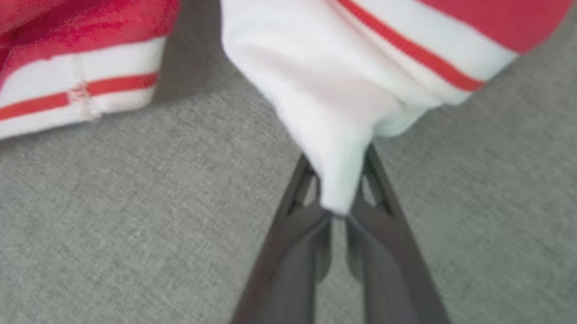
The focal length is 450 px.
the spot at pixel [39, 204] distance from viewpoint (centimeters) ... 15
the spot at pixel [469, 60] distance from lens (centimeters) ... 8
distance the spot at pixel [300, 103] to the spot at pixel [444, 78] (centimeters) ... 3
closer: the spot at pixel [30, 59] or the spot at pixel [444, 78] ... spot at pixel [444, 78]
